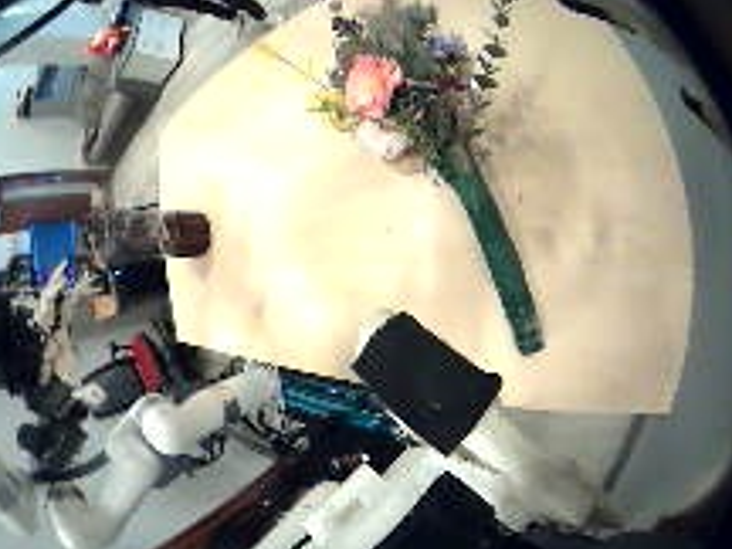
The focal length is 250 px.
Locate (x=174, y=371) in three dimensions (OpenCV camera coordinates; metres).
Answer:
(-1.750, 0.880, 1.800)

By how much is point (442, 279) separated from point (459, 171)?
0.142 meters

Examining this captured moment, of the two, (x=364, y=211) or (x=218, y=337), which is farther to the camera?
(x=218, y=337)

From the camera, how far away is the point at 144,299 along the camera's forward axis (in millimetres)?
1928

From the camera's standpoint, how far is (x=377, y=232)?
391 mm

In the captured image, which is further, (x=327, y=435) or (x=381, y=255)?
(x=327, y=435)

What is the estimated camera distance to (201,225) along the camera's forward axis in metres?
0.534

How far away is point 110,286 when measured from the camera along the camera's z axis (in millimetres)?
949

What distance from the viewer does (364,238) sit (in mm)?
401

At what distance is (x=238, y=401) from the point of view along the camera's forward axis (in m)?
0.463

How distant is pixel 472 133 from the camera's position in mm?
280

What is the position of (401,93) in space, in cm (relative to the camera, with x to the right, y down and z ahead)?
(5.1, -20.7, 26.7)

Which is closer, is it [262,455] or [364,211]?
[364,211]

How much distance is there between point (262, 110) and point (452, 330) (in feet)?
1.781

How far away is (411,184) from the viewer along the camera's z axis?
14.32 inches

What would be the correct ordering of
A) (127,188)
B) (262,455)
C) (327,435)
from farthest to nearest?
(127,188) > (262,455) > (327,435)

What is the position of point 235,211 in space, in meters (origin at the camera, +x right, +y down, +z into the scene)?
(-0.282, -0.149, 0.514)

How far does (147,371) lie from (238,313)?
1.854m

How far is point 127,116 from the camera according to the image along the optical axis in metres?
2.020

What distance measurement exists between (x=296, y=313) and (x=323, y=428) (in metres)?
0.299

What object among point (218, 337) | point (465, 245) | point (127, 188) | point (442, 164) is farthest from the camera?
point (127, 188)

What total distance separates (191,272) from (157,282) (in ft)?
6.192

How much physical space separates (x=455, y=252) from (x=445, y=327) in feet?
0.338
